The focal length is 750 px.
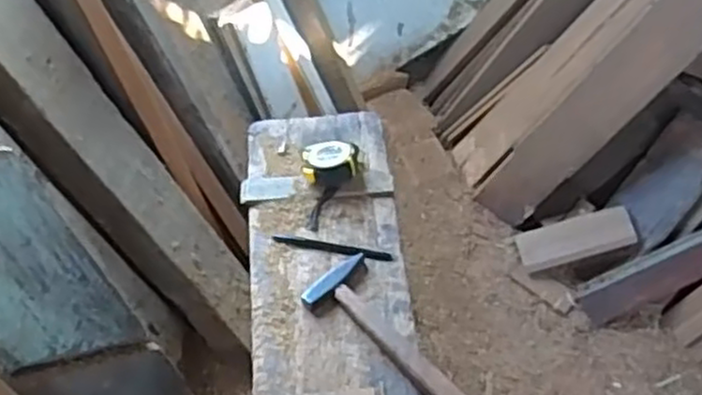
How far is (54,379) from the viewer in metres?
0.952

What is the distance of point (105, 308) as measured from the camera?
98.4 centimetres

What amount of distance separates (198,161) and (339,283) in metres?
0.489

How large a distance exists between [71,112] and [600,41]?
3.095ft

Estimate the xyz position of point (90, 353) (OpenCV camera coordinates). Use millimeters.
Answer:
(-344, 204, 990)

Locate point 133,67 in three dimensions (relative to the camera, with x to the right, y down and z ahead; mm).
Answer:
(-340, -204, 1154)

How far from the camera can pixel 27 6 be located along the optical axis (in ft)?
3.281

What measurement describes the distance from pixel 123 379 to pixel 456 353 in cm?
67.8

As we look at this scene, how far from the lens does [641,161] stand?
1.532 metres

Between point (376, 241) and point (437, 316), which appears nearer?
point (376, 241)

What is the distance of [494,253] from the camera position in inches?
61.44

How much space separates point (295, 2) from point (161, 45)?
35.3 cm

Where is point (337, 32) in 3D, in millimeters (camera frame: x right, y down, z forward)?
(-31, -373, 1677)

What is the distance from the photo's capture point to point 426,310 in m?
1.508

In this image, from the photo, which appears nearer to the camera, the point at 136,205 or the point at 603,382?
the point at 136,205

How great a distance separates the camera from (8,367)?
88.2 centimetres

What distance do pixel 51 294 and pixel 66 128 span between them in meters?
0.247

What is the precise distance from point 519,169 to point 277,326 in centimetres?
82.9

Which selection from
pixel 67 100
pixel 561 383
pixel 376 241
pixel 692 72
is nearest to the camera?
pixel 376 241

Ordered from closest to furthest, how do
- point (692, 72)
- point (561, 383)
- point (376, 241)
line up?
point (376, 241), point (561, 383), point (692, 72)

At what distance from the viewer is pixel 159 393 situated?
112.8 centimetres

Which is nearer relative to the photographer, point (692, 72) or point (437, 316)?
point (437, 316)

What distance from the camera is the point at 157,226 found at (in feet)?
3.780
